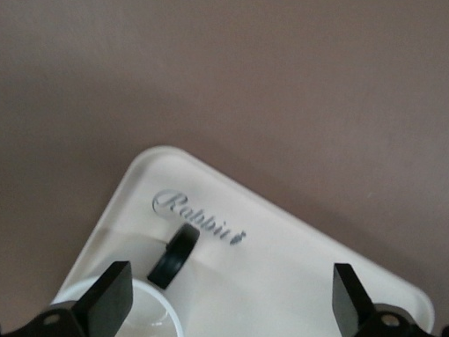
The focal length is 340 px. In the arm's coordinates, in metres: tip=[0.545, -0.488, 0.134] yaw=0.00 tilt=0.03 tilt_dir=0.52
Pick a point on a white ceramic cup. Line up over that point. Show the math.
White ceramic cup: pixel (136, 326)
Spot straight below the gripper: (237, 211)
Offset right in the image ≈ -0.094 m
Offset up in the image ≈ -0.103 m
Image right, in the arm's axes = (cos(yaw), sin(yaw)) = (cos(0.00), sin(0.00)) = (1.000, 0.000)
Image up, in the arm's axes = (-sin(yaw), cos(yaw)) = (0.000, 1.000)
Move = offset right × image right + offset up × image up = -0.094 × (1.000, 0.000) + (-0.103) × (0.000, 1.000) = (-0.094, -0.103) m
New position = tip + move = (0.545, -0.488) + (-0.094, -0.103) = (0.451, -0.591) m
Distance to move = √((-0.094)² + (-0.103)²) = 0.139 m
Lined up already (within 0.02 m)? 0.139 ≥ 0.02, so no
